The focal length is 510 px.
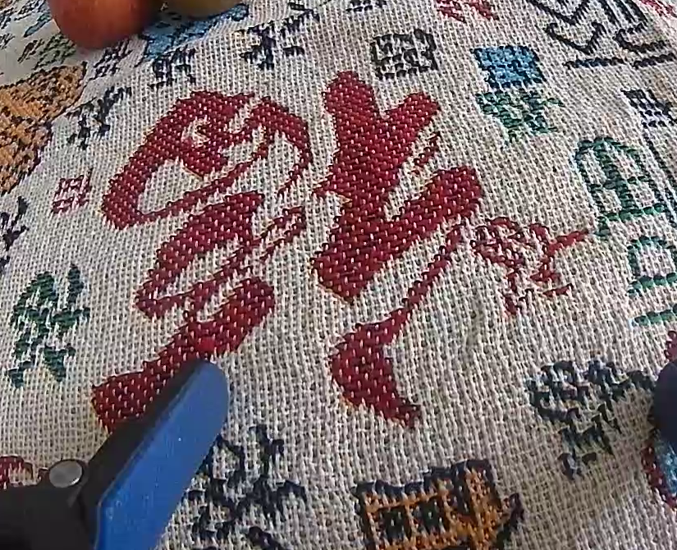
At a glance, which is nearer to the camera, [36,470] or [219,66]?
[36,470]

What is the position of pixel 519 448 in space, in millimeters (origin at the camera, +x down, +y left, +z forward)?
(39, -38, 101)

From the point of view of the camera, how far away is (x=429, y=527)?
0.318 feet

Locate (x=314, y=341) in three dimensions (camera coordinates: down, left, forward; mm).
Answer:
(16, 6, 122)

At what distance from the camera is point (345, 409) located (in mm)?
114

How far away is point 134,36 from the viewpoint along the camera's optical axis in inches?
8.57

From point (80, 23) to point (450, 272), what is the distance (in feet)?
0.670

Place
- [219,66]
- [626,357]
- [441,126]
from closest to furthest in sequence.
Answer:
[626,357]
[441,126]
[219,66]

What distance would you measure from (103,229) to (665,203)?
6.88 inches

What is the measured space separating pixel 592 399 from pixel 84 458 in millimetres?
128

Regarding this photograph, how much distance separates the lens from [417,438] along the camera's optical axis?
107mm

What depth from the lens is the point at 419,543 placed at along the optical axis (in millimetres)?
96

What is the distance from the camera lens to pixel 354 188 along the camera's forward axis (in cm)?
14.6

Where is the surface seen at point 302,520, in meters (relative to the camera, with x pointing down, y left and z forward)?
(0.054, 0.010, 0.102)

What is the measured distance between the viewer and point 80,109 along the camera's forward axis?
18.5 centimetres

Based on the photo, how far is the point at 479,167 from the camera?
14.0 cm

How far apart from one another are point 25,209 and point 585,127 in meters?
0.203

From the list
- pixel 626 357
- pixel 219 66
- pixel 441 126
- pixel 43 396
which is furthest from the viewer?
pixel 219 66

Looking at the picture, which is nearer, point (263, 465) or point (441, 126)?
point (263, 465)

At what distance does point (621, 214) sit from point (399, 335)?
0.231 feet

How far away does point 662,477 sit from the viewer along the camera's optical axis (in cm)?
8.9

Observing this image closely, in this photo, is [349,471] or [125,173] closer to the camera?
[349,471]
